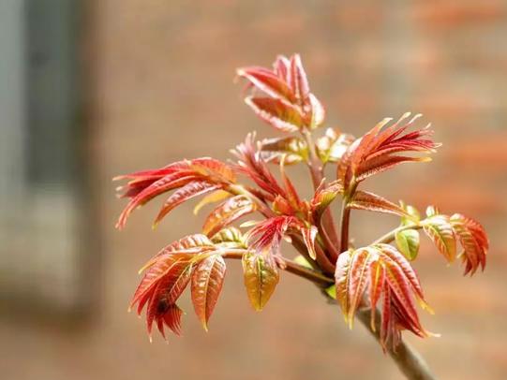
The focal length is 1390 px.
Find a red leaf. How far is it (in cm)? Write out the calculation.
Position in the image: (171, 181)
Edge pixels: (124, 196), (228, 166)
Size in the image = sqrt((228 - 124)^2 + (196 - 166)^2) = 108 px
True size ≈ 6.1 cm
Depth = focal length * true size / size in the image = 1390 * 6.1 / 108 = 78.5 cm
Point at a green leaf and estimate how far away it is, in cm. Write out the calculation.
Position in the image: (259, 279)
Edge pixels: (255, 254), (262, 308)
Size in the image = sqrt((262 - 255)^2 + (308 - 254)^2) = 54 px
True size ≈ 2.9 cm
Depth = focal length * true size / size in the image = 1390 * 2.9 / 54 = 74.6 cm
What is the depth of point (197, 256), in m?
0.73
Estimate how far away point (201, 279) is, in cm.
72.5
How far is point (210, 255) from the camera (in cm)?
73.1
